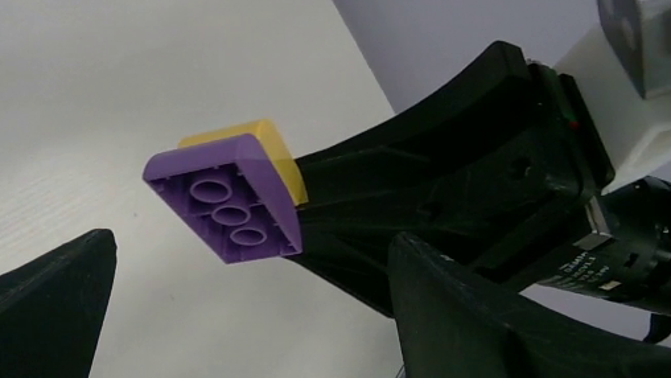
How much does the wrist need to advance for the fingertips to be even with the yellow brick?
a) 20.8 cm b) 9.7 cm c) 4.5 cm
c) 4.5 cm
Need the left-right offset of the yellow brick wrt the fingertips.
Right by 0.4 cm.
